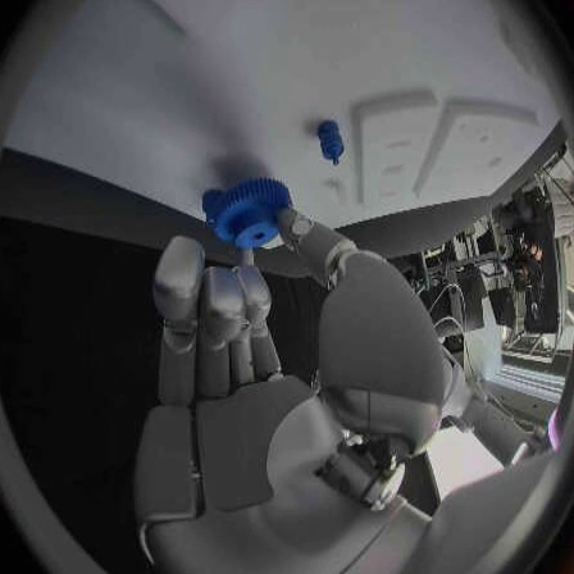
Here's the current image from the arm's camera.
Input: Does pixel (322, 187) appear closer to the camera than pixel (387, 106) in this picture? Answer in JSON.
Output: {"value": false}
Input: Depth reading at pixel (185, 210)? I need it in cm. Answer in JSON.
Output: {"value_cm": 14.4}
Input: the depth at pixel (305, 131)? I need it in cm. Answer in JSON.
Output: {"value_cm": 8.9}
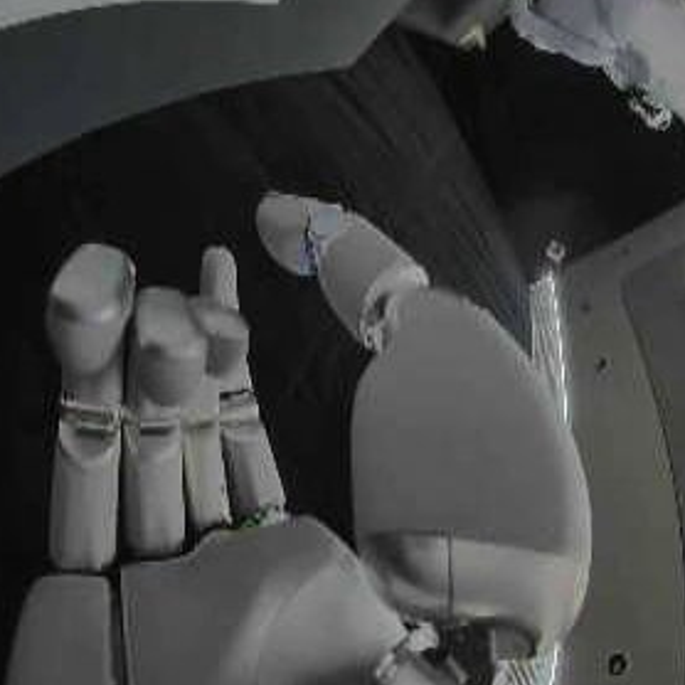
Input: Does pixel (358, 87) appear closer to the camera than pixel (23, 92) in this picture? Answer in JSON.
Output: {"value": false}
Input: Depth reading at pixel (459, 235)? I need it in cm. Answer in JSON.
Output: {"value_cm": 198.0}
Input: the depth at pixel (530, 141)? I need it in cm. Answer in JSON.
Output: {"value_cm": 237.5}
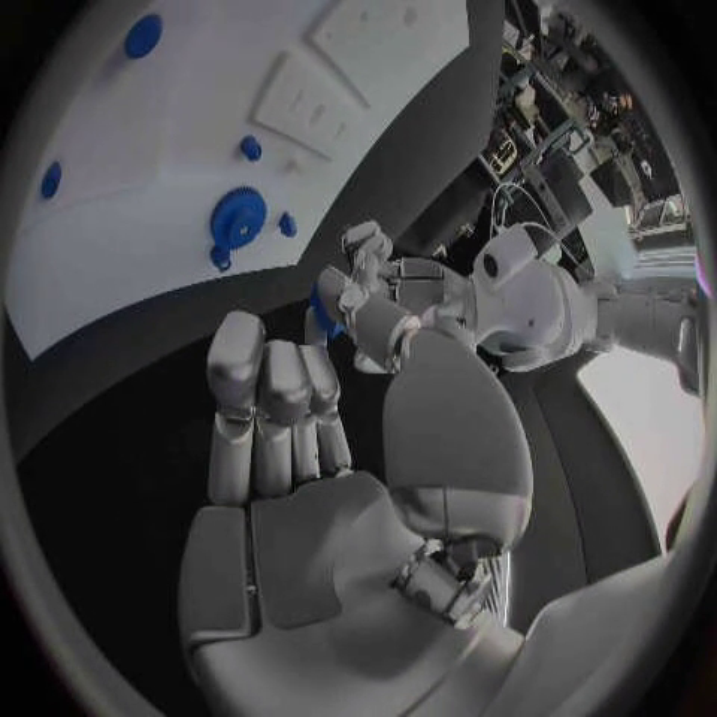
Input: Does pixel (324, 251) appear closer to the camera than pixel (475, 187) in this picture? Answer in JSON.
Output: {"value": true}
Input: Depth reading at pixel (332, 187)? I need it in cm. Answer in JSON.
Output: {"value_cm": 23.6}
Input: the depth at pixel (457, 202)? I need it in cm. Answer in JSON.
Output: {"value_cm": 106.8}
